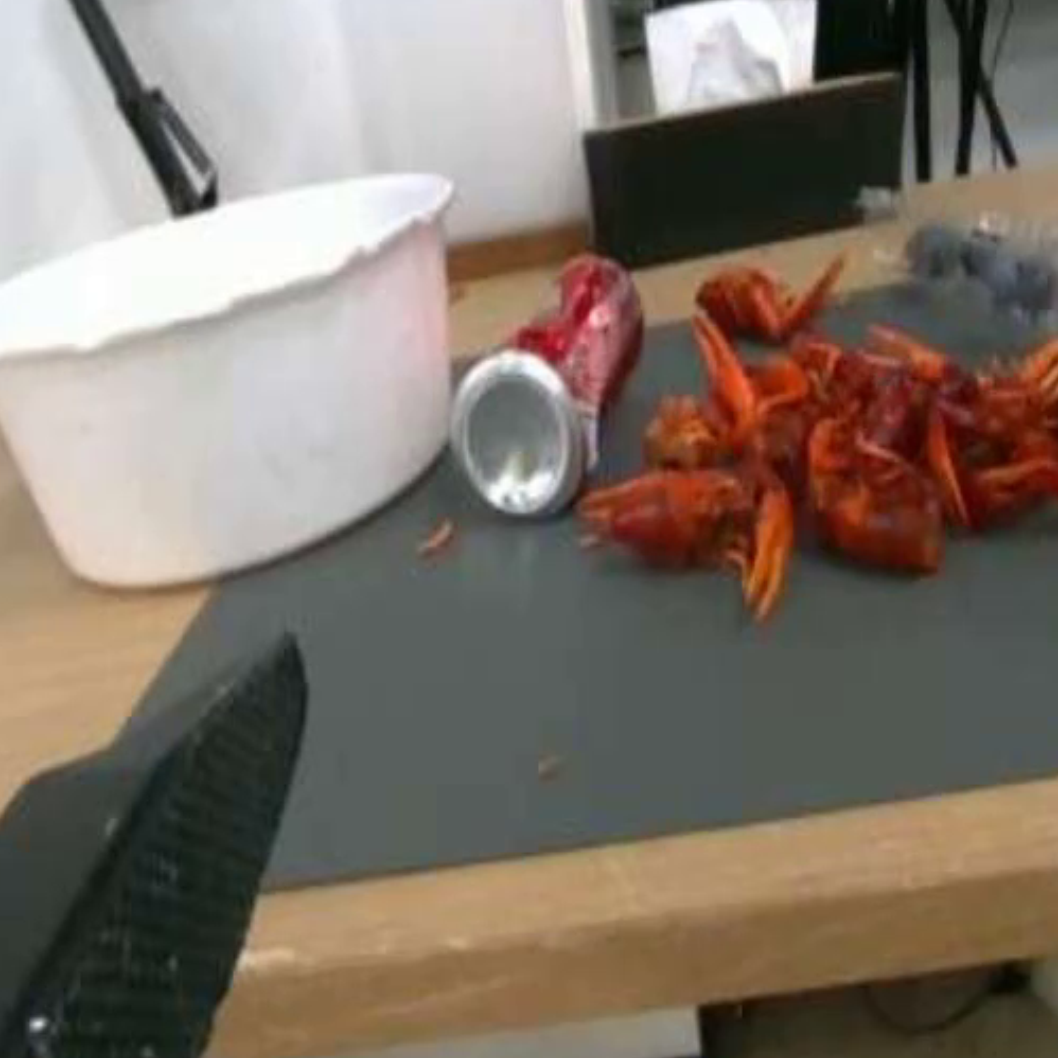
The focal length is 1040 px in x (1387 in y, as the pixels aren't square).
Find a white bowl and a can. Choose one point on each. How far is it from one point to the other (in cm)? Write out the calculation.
White bowl: pixel (219, 384), depth ≈ 40.1 cm
Can: pixel (537, 395), depth ≈ 41.4 cm
Gap across the image ≈ 12.2 cm
Depth gap = 41.4 − 40.1 = 1.3 cm
Distance = √(gap across the image² + depth gap²) = √(12.2² + 1.3²) = 12.3 cm
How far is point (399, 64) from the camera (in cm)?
77.6
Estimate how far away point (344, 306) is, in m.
0.419
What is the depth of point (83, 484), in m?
0.417
